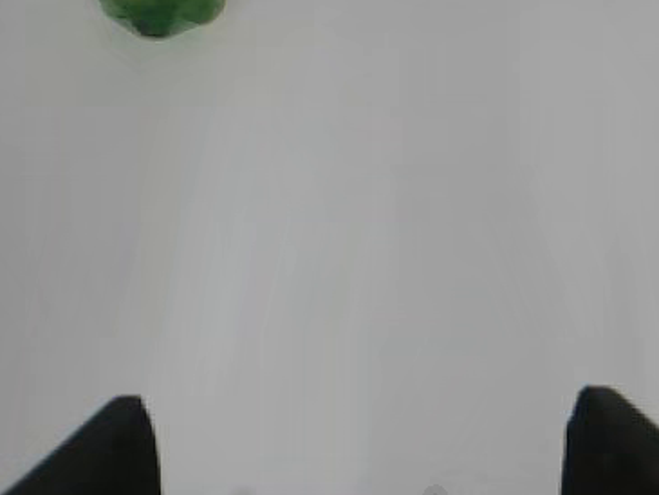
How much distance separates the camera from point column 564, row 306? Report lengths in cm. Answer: About 31.8 cm.
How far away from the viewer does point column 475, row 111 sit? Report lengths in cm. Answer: It's about 38.4 cm away.
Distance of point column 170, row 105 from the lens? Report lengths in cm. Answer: Roughly 39.2 cm from the viewpoint.
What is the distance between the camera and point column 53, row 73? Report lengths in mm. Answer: I'd estimate 408 mm.
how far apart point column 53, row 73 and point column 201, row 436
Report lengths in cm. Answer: Around 19.8 cm.
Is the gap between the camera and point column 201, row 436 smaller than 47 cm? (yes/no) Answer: Yes
